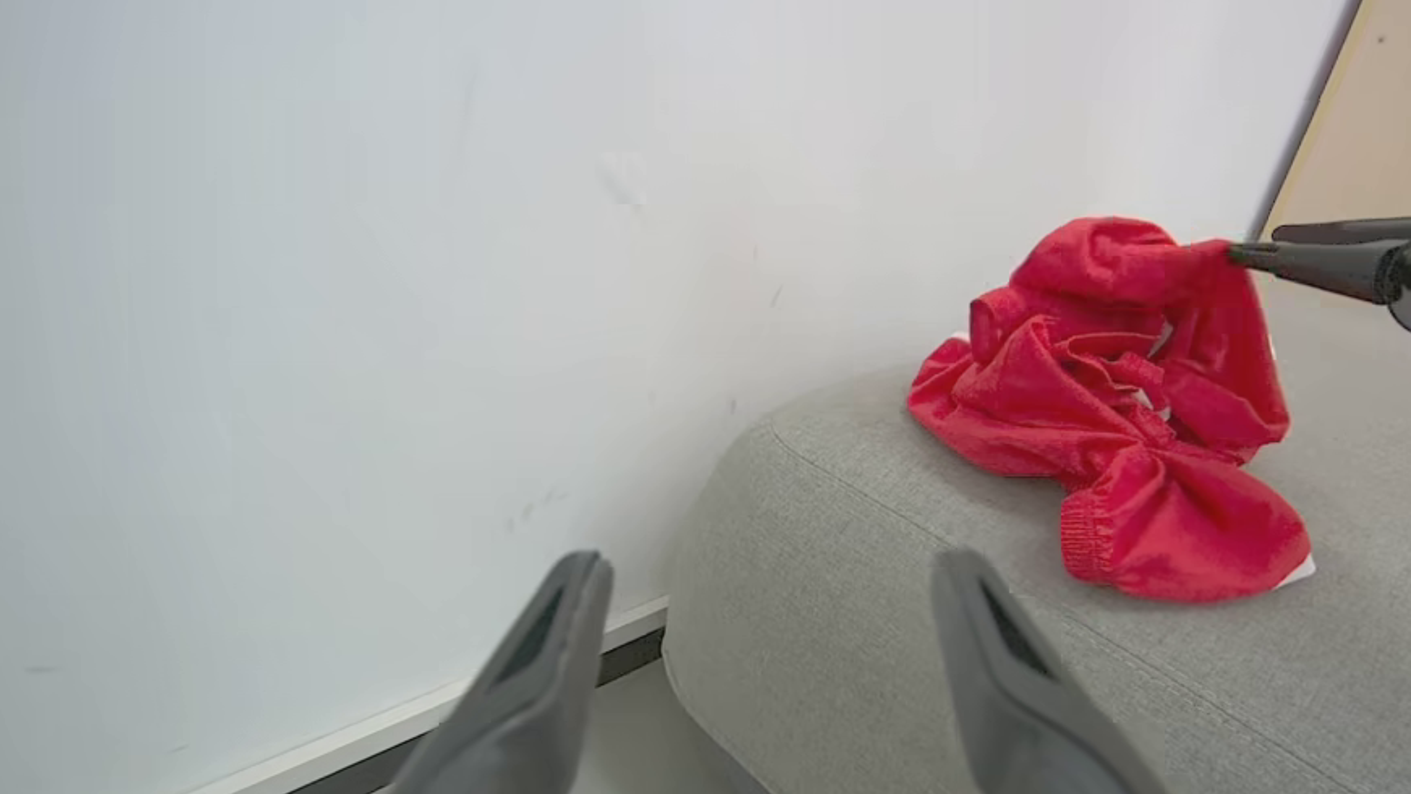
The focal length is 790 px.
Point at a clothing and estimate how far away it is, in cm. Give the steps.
Pixel: (1107, 392)
Edges: (1014, 273), (1305, 564)
Apparent size = sqrt((1305 - 1014)^2 + (564 - 273)^2) = 412 px
Physical size ≈ 20.6 cm
Depth = focal length * physical size / apparent size = 790 * 20.6 / 412 = 39.5 cm
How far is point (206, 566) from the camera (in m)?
0.434
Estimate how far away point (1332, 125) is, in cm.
128.4
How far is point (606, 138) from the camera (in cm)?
48.4
